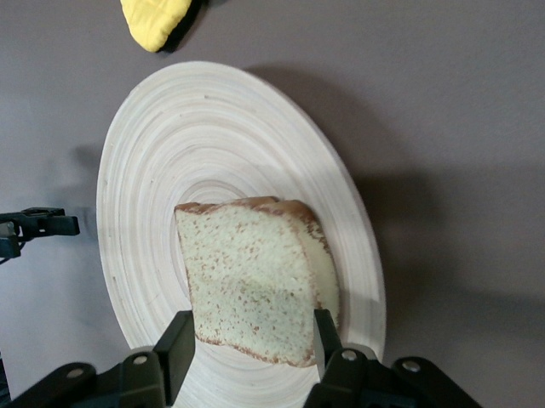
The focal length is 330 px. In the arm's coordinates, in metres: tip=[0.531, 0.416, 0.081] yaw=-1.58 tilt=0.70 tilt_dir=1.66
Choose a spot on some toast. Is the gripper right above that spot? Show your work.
Toast: pixel (256, 281)
Going straight down, the gripper lands at: (293, 299)
Error right in the picture ≈ -0.029 m
Error up in the picture ≈ 0.004 m
Picture right, in the arm's axes = (cos(yaw), sin(yaw)) = (cos(-1.58), sin(-1.58)) = (-0.009, -1.000)
Picture up, in the arm's axes = (-sin(yaw), cos(yaw)) = (1.000, -0.009)
Move = error right · picture right + error up · picture up = -0.029 · (-0.009, -1.000) + 0.004 · (1.000, -0.009) = (0.004, 0.029) m
New position = tip + move = (0.531, 0.416) + (0.004, 0.029) = (0.535, 0.445) m
Length of the move = √(0.004² + 0.029²) = 0.029 m
Lined up (within 0.02 m)? 0.029 ≥ 0.02, so no
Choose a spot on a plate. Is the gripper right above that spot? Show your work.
Plate: pixel (171, 144)
Going straight down, the gripper lands at: (293, 299)
Error right in the picture ≈ -0.134 m
Error up in the picture ≈ 0.089 m
Picture right, in the arm's axes = (cos(yaw), sin(yaw)) = (cos(-1.58), sin(-1.58)) = (-0.009, -1.000)
Picture up, in the arm's axes = (-sin(yaw), cos(yaw)) = (1.000, -0.009)
Move = error right · picture right + error up · picture up = -0.134 · (-0.009, -1.000) + 0.089 · (1.000, -0.009) = (0.090, 0.133) m
New position = tip + move = (0.531, 0.416) + (0.090, 0.133) = (0.621, 0.549) m
Length of the move = √(0.090² + 0.133²) = 0.161 m
Lined up (within 0.02 m)? 0.161 ≥ 0.02, so no
